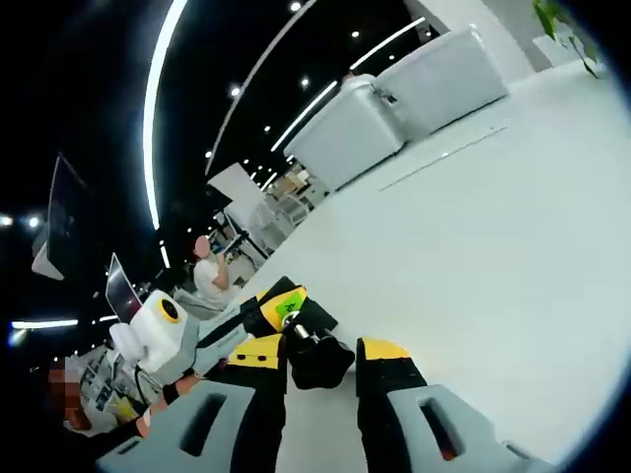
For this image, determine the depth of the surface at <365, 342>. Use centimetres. Around 9.3 centimetres.
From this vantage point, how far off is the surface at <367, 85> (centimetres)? The surface at <367, 85> sits about 54.7 centimetres away.
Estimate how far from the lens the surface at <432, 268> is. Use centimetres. It's 14.4 centimetres away.
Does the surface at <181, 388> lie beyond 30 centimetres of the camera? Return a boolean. False
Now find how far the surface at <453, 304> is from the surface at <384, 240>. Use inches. Estimated: 5.4 inches.
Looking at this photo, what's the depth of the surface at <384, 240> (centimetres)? Somewhere near 23.8 centimetres.
